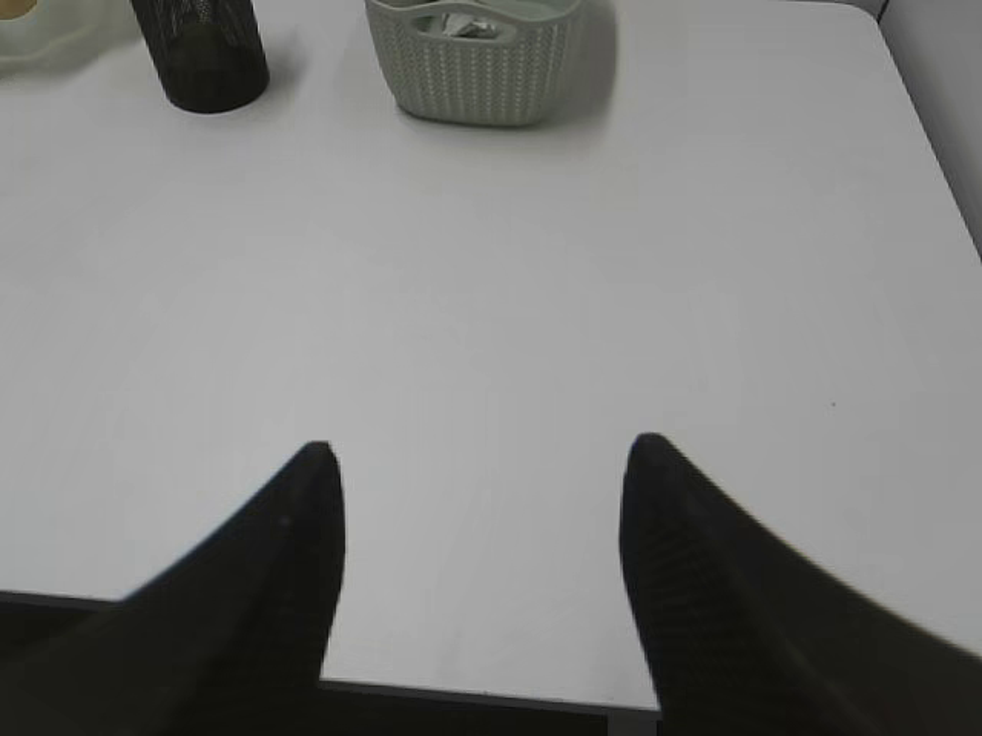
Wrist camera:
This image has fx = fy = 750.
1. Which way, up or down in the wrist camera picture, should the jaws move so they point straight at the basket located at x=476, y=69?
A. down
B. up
B
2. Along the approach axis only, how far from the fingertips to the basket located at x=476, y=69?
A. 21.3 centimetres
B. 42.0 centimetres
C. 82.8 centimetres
B
